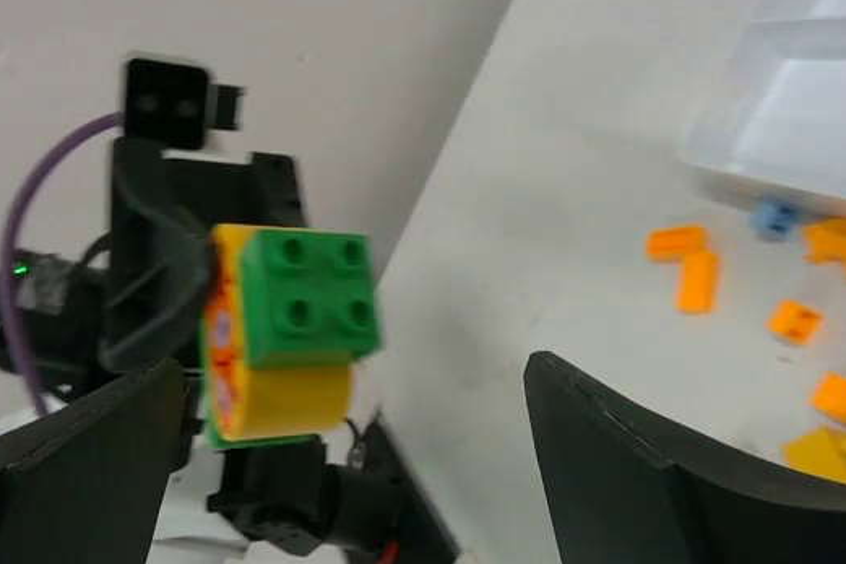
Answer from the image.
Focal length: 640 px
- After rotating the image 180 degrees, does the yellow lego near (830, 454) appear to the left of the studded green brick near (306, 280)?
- Yes
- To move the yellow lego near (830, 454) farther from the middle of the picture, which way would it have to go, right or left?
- Right
